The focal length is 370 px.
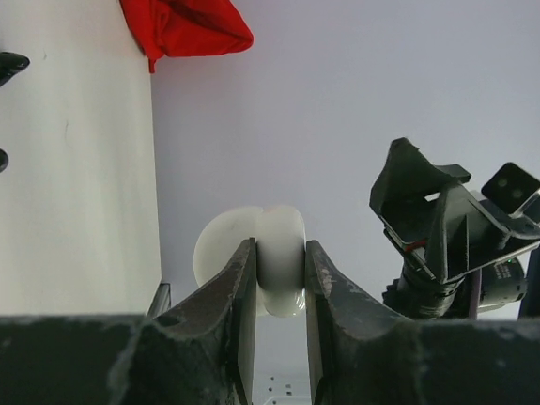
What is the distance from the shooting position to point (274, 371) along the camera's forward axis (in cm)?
85.3

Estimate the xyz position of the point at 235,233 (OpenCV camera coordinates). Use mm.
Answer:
(-15, 13, 157)

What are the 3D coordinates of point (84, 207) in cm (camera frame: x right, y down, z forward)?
(-17.5, 0.4, 35.2)

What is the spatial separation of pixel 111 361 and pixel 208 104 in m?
0.739

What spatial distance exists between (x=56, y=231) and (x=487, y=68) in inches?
34.09

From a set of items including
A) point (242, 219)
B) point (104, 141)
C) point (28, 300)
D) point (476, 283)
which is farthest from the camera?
point (104, 141)

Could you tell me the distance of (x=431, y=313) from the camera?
0.360 m

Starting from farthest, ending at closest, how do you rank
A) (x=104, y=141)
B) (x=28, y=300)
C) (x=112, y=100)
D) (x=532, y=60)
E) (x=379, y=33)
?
1. (x=532, y=60)
2. (x=379, y=33)
3. (x=112, y=100)
4. (x=104, y=141)
5. (x=28, y=300)

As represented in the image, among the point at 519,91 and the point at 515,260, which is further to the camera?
the point at 519,91

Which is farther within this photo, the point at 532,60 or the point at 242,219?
the point at 532,60

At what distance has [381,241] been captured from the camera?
84.9 cm

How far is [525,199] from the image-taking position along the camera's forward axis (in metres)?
0.322

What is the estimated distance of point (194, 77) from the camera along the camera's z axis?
0.717 meters

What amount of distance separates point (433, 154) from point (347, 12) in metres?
0.358

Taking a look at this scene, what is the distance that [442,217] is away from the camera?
0.798ft

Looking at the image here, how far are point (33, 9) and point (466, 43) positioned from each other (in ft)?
2.608

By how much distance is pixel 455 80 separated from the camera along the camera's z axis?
77.3 centimetres

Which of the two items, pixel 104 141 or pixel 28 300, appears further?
pixel 104 141

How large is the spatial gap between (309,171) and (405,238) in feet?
1.636

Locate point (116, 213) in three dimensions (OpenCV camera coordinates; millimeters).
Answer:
(-186, 14, 454)

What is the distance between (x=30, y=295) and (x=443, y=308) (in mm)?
354

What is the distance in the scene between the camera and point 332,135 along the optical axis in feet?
2.540

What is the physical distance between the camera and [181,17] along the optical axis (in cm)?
55.6
